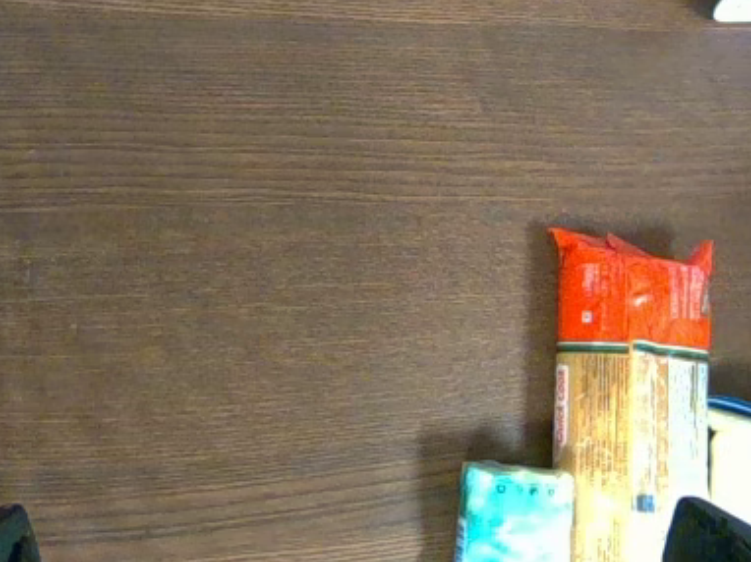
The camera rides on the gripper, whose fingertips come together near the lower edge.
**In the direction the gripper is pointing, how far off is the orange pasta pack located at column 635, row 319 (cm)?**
Estimated 22.5 cm.

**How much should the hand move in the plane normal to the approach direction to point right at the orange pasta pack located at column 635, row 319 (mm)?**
The gripper should go 145 mm right and 77 mm down.

